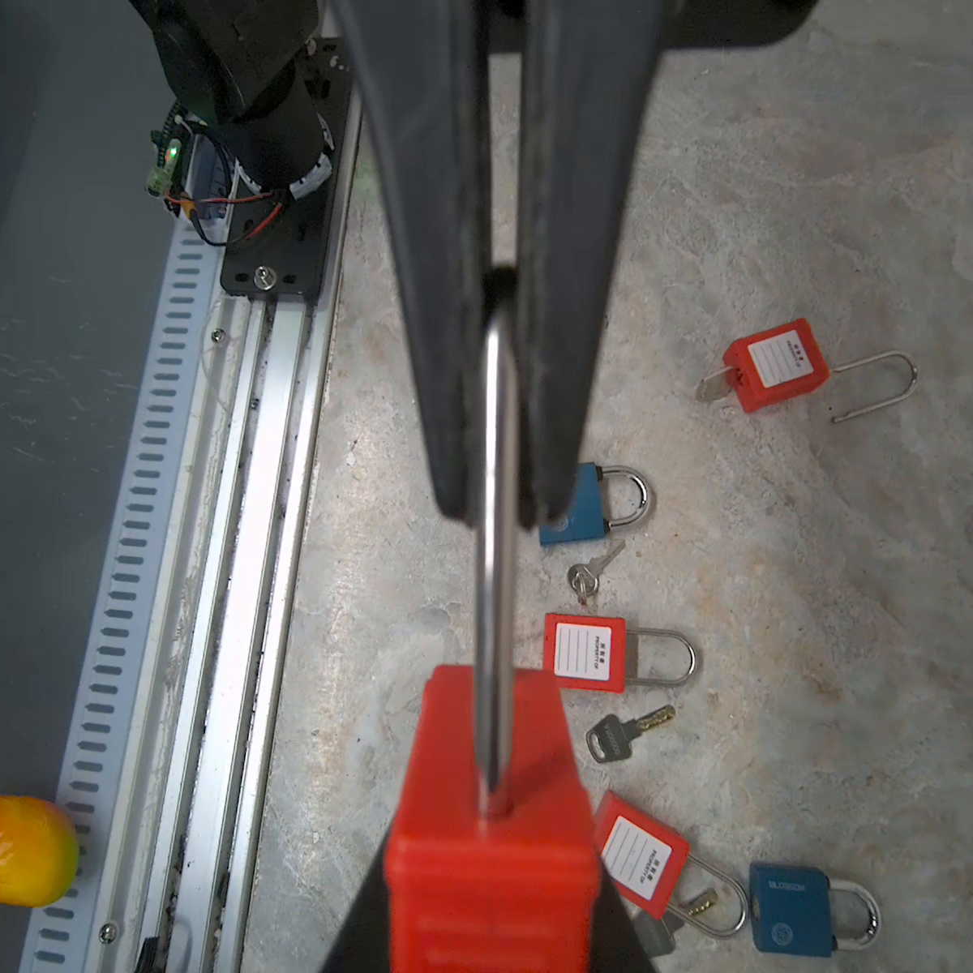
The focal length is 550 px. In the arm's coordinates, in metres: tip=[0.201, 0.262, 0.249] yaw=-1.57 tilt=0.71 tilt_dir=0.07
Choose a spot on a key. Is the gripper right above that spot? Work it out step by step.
Key: pixel (619, 736)
Where the gripper would land: (489, 714)
Error right in the picture ≈ 0.074 m
Error up in the picture ≈ -0.012 m
Picture right, in the arm's axes = (cos(yaw), sin(yaw)) = (cos(-1.57), sin(-1.57)) = (0.001, -1.000)
Picture up, in the arm's axes = (-sin(yaw), cos(yaw)) = (1.000, 0.001)
Move = error right · picture right + error up · picture up = 0.074 · (0.001, -1.000) + (-0.012) · (1.000, 0.001) = (-0.012, -0.074) m
New position = tip + move = (0.201, 0.262) + (-0.012, -0.074) = (0.189, 0.188) m
Length of the move = √((-0.012)² + (-0.074)²) = 0.075 m
Lined up (within 0.02 m)? 0.075 ≥ 0.02, so no
